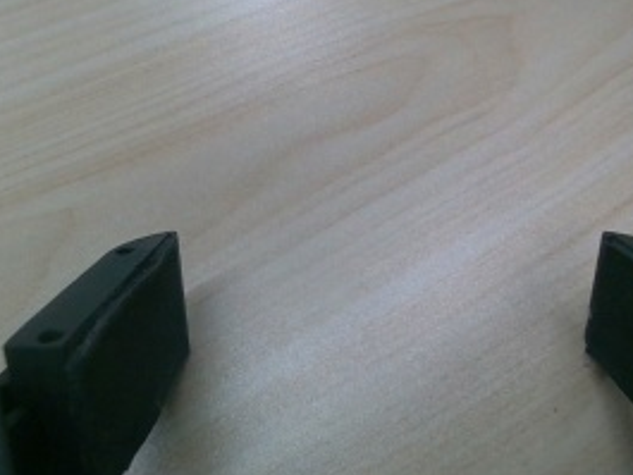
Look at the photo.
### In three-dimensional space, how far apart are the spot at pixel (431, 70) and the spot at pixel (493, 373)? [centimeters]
about 8.1cm

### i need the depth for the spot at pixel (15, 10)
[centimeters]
about 15.4cm

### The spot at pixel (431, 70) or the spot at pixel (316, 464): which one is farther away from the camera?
the spot at pixel (431, 70)

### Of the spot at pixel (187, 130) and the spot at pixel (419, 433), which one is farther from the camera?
the spot at pixel (187, 130)

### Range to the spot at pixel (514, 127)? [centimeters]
about 12.9cm

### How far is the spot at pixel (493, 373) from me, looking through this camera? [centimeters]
about 10.1cm

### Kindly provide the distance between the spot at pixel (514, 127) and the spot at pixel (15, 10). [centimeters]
about 14.7cm

